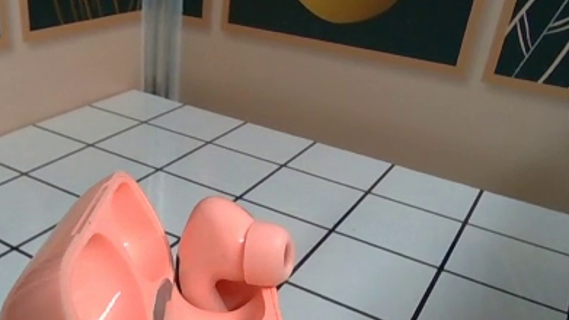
**Which of the salmon-pink earbud seen at (226, 246) or the lid seen at (67, 284) could the wrist camera touch with a shorter straight move?**
The lid.

**Which way should I push the salmon-pink earbud seen at (226, 246) to get it farther from the lid seen at (67, 284): right or left, from the camera's view?**
Right.

**Suppose the lid seen at (67, 284) gets packed so it sits right over the salmon-pink earbud seen at (226, 246). In the photo, does the lid seen at (67, 284) move left or right?**
Right.

